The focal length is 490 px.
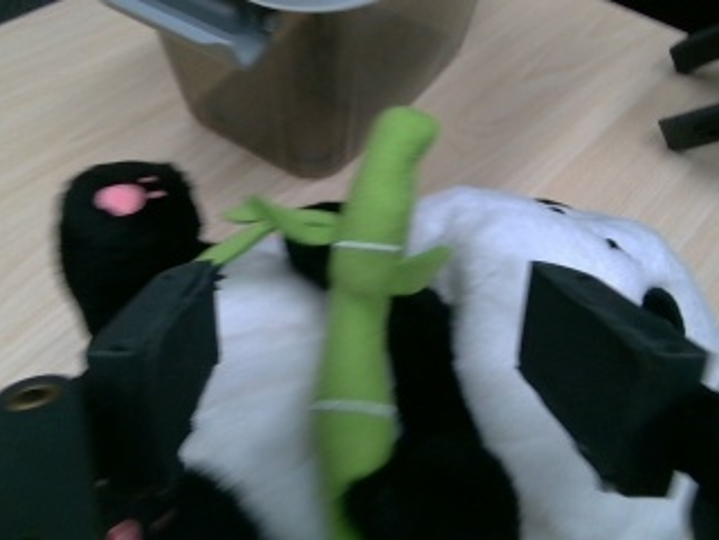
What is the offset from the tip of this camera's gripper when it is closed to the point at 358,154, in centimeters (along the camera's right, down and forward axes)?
(-0.4, -8.3, 20.5)

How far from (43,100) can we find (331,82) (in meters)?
0.24

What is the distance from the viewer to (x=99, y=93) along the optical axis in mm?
343

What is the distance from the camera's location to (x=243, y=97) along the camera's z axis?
266 mm

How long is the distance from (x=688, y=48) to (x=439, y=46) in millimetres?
192

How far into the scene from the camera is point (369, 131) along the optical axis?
307 mm

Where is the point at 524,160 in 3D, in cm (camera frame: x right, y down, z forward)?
(10.7, -7.1, 32.5)

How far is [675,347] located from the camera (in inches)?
2.65

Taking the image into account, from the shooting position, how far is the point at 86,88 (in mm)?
345

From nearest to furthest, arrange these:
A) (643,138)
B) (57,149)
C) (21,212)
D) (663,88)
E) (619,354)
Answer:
(619,354) < (21,212) < (57,149) < (643,138) < (663,88)

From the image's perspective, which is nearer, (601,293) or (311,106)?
(601,293)

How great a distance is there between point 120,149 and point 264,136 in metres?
0.10

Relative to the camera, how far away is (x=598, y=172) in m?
0.32

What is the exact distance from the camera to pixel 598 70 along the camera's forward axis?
38.1 centimetres

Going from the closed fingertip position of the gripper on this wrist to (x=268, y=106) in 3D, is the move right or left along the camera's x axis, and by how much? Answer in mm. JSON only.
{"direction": "left", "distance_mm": 52}

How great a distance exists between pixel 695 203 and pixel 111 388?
0.35 meters

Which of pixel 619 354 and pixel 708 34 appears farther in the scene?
pixel 708 34

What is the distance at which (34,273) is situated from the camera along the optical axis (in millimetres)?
259

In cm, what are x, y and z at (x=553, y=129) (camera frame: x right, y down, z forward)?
(13.3, -9.6, 34.2)

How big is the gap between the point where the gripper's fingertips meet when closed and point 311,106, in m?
0.17

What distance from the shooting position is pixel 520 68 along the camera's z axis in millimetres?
378

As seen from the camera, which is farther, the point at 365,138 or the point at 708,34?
the point at 708,34

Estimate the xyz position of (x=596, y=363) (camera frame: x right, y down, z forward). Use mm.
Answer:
(36, 14, 76)

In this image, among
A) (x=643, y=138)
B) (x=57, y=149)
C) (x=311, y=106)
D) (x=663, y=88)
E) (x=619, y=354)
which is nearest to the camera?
(x=619, y=354)

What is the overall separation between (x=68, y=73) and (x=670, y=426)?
0.42 metres

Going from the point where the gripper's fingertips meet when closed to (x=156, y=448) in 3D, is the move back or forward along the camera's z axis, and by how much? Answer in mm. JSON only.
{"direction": "back", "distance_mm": 47}

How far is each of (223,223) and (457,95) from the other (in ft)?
0.64
